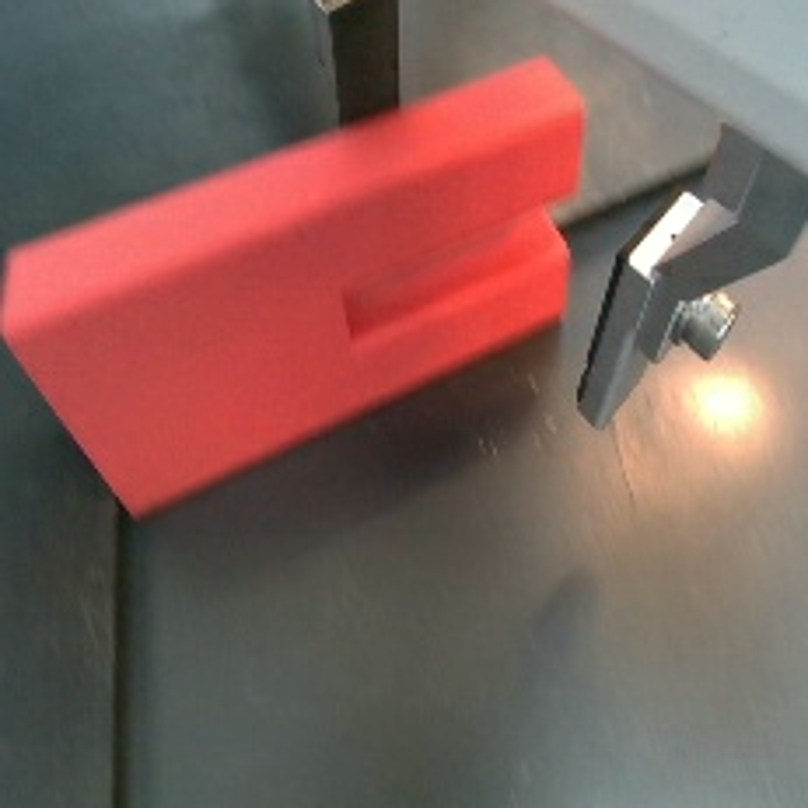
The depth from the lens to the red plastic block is 140 mm.
